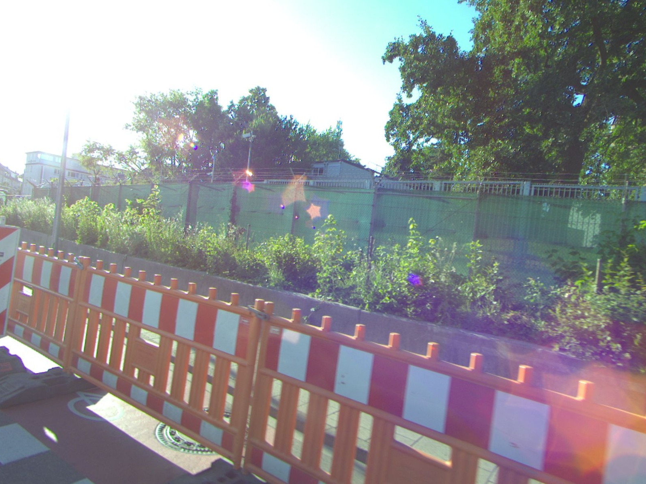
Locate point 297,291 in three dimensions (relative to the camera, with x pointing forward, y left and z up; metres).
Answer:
(6.36, 0.40, -0.76)

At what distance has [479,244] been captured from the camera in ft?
22.0

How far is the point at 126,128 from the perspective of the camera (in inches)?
2069

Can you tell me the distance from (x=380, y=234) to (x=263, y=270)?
3000mm

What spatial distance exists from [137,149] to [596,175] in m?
62.2

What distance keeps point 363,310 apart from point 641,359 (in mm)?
3038

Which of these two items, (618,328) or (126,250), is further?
(126,250)

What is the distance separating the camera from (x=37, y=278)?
4.27 m

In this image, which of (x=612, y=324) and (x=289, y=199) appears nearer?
(x=612, y=324)

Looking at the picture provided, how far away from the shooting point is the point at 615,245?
245 inches

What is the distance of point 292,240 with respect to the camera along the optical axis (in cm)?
902

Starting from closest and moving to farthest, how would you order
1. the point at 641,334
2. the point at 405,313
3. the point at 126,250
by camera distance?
1. the point at 641,334
2. the point at 405,313
3. the point at 126,250

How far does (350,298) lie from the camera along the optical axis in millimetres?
5943

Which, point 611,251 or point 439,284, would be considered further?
point 611,251

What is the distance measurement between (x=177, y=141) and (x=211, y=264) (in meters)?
54.9

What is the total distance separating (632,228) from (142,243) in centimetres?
983

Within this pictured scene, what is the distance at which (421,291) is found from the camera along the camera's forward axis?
209 inches

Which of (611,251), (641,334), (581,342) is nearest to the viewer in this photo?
(641,334)

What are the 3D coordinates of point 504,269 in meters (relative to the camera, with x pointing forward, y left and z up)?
(7.31, -3.43, -0.49)

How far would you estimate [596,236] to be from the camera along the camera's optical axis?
21.1ft

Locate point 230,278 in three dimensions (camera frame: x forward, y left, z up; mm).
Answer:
(7293, 1660, -634)

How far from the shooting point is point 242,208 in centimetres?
1208

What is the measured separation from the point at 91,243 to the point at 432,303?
415 inches
